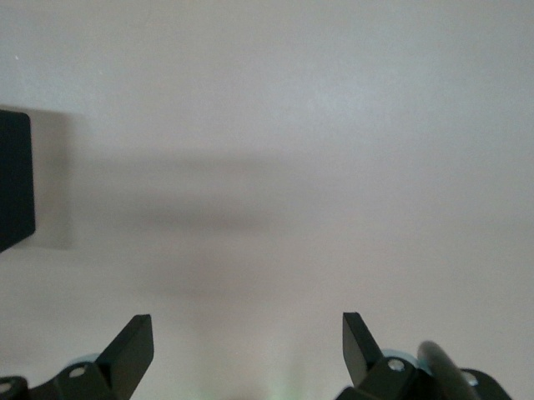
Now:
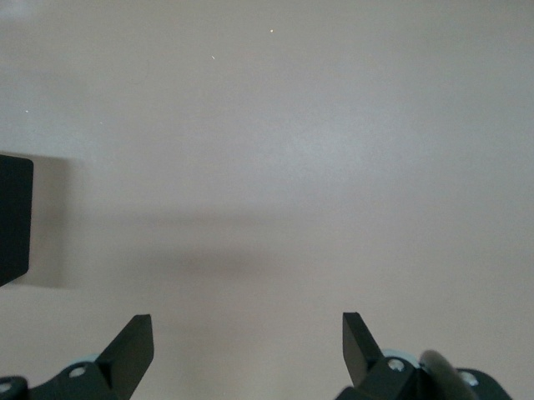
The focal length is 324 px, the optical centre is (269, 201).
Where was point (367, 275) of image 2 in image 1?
[387, 245]
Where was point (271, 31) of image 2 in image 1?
out of view
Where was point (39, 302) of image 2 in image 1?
[48, 262]
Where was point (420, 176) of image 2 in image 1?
[454, 140]
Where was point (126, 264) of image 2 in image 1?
[134, 227]
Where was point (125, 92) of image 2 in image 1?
[126, 36]
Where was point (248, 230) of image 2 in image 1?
[262, 195]
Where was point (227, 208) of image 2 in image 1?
[240, 171]
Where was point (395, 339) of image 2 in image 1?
[411, 310]
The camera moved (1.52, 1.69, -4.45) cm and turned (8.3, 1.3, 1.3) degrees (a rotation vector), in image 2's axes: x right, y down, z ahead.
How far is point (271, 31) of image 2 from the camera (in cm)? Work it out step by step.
Same point in image 1: out of view, so can't triangulate
Depth ≈ 58.2 cm
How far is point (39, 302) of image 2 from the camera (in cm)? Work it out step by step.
Same point in image 1: (48, 262)
Lens distortion: small
Without the rotation = (48, 262) rotated by (-8.3, -1.3, -1.3) degrees = (30, 319)
Parallax in y = 319 - 302 = 17 px
Pixels from centre = 319 - 201 = 118 px
Depth = (focal length · move down - pixels from centre · move ahead) / parallax = (324 · 1.69 - 118 · (-4.45)) / 17 = (547.56 - (-525.1)) / 17 = 1072.66 / 17 = 63.1 cm
